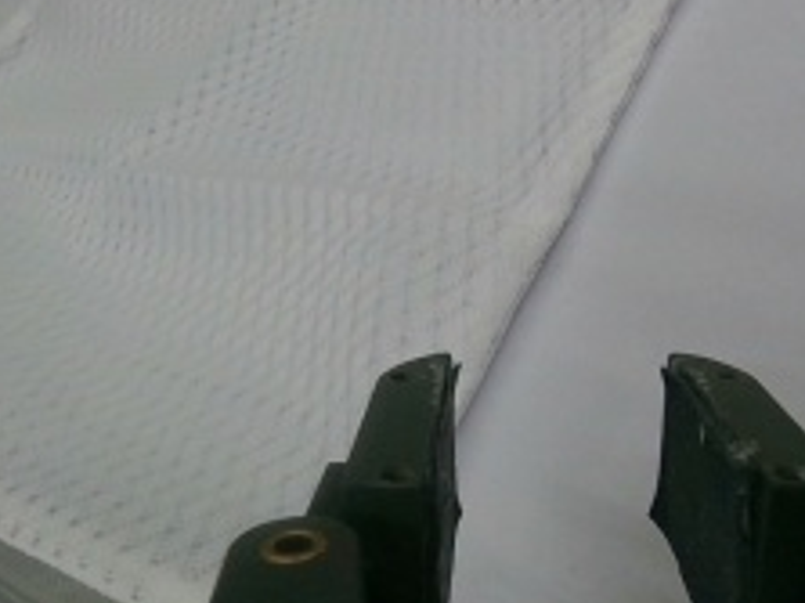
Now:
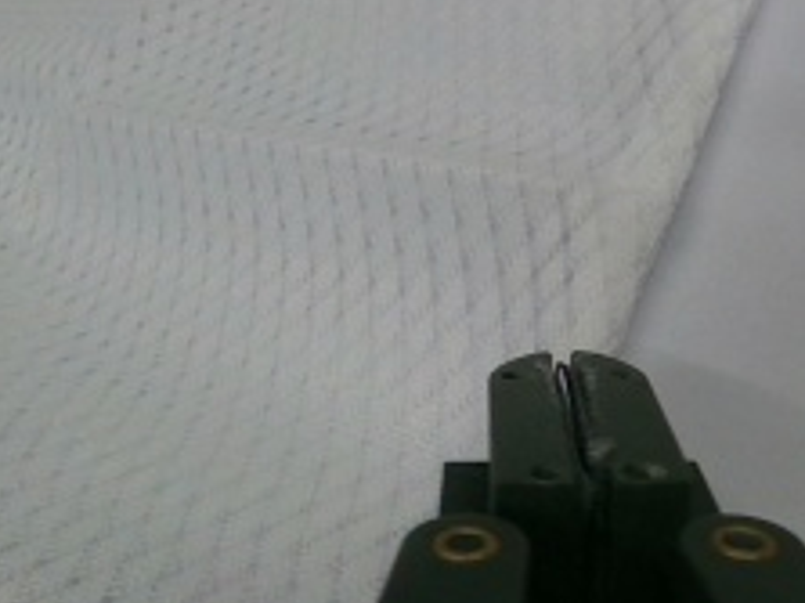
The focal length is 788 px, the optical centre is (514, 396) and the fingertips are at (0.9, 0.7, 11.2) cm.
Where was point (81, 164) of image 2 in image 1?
[123, 210]
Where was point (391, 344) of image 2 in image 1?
[343, 341]
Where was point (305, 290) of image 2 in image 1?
[285, 304]
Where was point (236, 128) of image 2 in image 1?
[244, 187]
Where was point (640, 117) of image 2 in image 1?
[537, 176]
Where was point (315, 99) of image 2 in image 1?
[306, 160]
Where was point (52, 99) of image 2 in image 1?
[103, 164]
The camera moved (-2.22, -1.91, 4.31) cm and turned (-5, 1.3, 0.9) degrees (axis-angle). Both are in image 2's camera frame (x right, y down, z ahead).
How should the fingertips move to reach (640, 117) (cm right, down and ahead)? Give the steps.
Match in image 1: (537, 176)
Lens distortion: small
Without the rotation = (537, 176) rotated by (5, -1.3, -0.9) degrees = (515, 100)
Disparity in x = 515 − 640 = -125 px
Pixels from centre = 515 − 514 = 1 px
Depth = (focal length × move right − pixels from centre × move ahead) ÷ disparity = (788 × (-2.22) − 1 × 4.31) ÷ (-125) = (-1749.36 − 4.31) ÷ (-125) = -1753.67 ÷ (-125) = 14.0 cm
Right of the camera = (x − centre x) × depth ÷ focal length = (640 − 514) × 14.0 ÷ 788 = 2.2 cm
Down from the camera = (y − centre y) × depth ÷ focal length = (117 − 396) × 14.0 ÷ 788 = -5.0 cm
Offset = (right, down, depth) − fingertips = (2.2, -5.0, 14.0) − (0.9, 0.7, 11.2) = (1.3, -5.7, 2.8) cm
Between the fingers? no
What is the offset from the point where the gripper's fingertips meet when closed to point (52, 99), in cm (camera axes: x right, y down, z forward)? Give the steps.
Match in image 1: (103, 164)
Lens distortion: small, but the shift is too small to rely on once the turn is undone
Depth by eye ≈ 20.7 cm
Right of the camera ≈ -12.3 cm
Down from the camera ≈ -7.9 cm
Offset = (right, down, depth) − fingertips = (-12.3, -7.9, 20.7) − (0.9, 0.7, 11.2) = (-13.2, -8.6, 9.5) cm
Between the fingers? no
